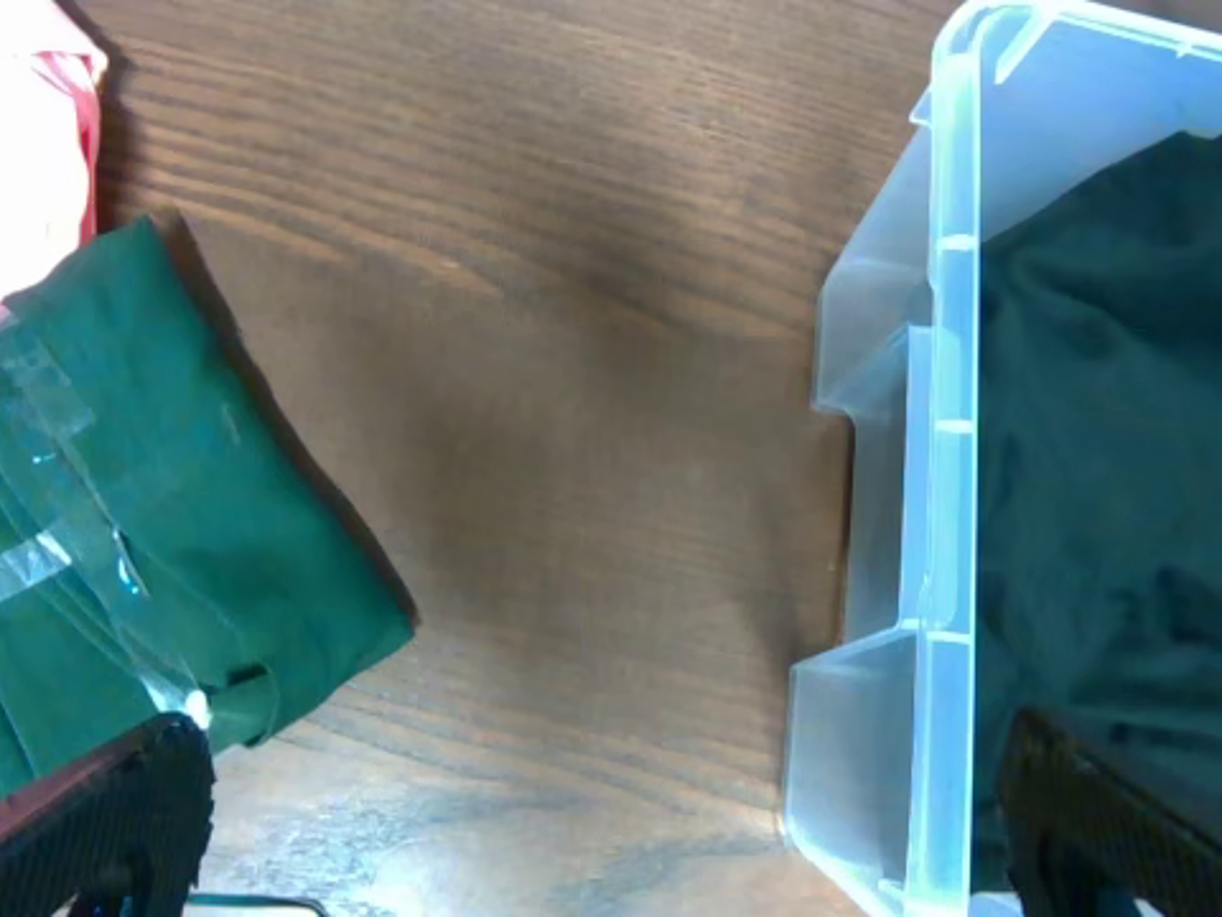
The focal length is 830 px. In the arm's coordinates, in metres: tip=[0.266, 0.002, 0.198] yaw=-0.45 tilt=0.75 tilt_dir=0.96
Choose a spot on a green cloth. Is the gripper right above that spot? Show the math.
Green cloth: at (75, 429)
Where the gripper would land: (494, 715)
Offset right in the picture ≈ -0.134 m
Offset up in the picture ≈ 0.083 m
Picture right, in the arm's axes = (cos(yaw), sin(yaw)) = (cos(-0.45), sin(-0.45)) = (0.900, -0.435)
Picture up, in the arm's axes = (-sin(yaw), cos(yaw)) = (0.435, 0.900)
Move = offset right × picture right + offset up × picture up = -0.134 × (0.900, -0.435) + 0.083 × (0.435, 0.900) = (-0.084, 0.133) m
Goal = tip + move = (0.266, 0.002) + (-0.084, 0.133) = (0.182, 0.135) m
Distance to move = √((-0.084)² + 0.133²) = 0.157 m
Lined up (within 0.02 m)? 0.157 ≥ 0.02, so no
